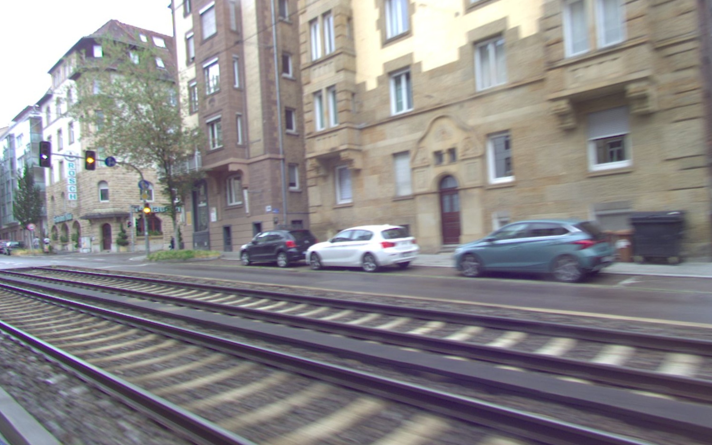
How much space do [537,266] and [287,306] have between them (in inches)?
232

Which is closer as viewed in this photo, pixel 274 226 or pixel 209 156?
pixel 274 226

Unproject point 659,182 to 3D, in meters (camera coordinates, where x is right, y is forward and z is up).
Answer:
(8.69, 13.12, 1.12)

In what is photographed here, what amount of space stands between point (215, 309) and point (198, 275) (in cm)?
1110

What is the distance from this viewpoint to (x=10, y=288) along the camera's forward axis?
817 inches

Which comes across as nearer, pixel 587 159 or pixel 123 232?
pixel 587 159

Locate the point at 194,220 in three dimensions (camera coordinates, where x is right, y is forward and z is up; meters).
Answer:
(-10.85, 32.59, 0.14)

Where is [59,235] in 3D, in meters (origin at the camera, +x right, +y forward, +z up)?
(-32.60, 53.87, -1.37)

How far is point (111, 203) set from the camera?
45.9m

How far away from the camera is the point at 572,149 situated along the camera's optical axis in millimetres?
14786

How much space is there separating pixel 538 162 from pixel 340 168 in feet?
31.6

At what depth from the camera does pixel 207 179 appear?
2706 centimetres

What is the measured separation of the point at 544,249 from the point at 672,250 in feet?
13.5

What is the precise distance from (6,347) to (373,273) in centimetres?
914

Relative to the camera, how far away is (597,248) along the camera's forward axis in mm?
10421

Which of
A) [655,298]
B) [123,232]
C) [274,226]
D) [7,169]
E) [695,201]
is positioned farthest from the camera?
[7,169]

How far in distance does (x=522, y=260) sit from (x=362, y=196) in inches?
430

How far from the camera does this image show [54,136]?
54.2 meters

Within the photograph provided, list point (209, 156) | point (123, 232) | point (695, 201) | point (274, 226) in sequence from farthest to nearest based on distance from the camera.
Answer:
1. point (123, 232)
2. point (209, 156)
3. point (274, 226)
4. point (695, 201)

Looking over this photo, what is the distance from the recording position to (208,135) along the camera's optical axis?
2919 centimetres

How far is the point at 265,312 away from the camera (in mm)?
10597

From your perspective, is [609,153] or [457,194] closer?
[457,194]

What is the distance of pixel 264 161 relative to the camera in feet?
87.4
